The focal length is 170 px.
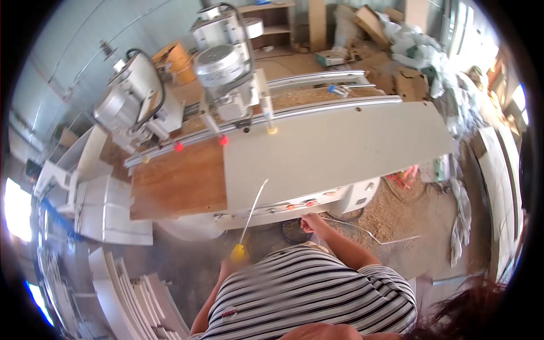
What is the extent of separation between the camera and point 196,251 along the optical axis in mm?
1353

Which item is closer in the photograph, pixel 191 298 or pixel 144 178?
pixel 144 178

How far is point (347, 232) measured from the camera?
4.060 ft

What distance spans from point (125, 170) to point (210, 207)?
0.727 metres

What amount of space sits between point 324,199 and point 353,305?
0.630m

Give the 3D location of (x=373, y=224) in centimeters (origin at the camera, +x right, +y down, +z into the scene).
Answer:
(88.1, 45.8, 121.4)

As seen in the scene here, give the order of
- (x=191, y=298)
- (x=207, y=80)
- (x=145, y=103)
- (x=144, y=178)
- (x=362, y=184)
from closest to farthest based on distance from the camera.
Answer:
1. (x=207, y=80)
2. (x=145, y=103)
3. (x=362, y=184)
4. (x=144, y=178)
5. (x=191, y=298)

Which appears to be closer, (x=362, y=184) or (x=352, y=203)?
(x=362, y=184)

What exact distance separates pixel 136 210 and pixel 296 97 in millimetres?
1090

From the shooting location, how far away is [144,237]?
1.343 m

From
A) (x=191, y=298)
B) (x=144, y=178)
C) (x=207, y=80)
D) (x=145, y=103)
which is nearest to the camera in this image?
(x=207, y=80)

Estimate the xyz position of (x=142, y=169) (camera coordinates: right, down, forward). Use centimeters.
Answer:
(-74.8, -0.1, 84.1)

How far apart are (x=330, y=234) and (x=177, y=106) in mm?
951

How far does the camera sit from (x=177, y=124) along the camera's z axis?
0.829 meters

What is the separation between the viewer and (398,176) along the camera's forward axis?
127.3cm

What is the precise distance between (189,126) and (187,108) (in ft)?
0.484

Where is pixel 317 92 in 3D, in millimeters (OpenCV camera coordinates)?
(247, -388, 786)

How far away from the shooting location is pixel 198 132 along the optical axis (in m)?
0.716

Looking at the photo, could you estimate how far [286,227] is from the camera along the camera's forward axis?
130.5 cm

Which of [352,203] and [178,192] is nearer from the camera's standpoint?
[178,192]

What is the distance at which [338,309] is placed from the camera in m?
0.164

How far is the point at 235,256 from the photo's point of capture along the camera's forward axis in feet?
1.567

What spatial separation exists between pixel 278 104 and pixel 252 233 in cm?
96.3
